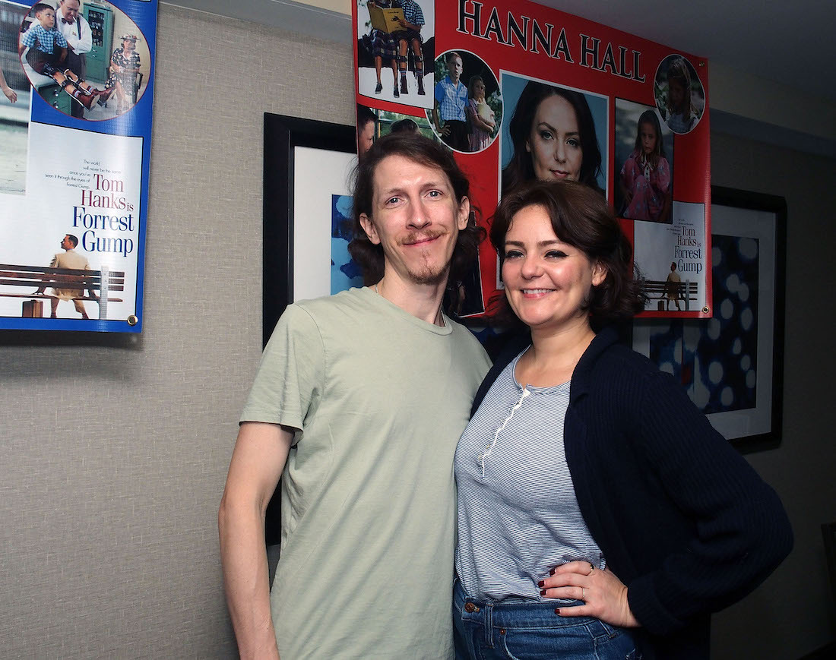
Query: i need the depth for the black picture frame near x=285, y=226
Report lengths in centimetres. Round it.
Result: approx. 186 centimetres
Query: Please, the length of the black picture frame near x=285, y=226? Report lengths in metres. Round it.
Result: approx. 0.89 metres
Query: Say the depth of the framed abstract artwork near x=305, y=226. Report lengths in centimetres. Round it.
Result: approx. 189 centimetres
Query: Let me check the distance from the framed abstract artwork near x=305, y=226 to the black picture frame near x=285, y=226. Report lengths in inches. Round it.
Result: approx. 2 inches
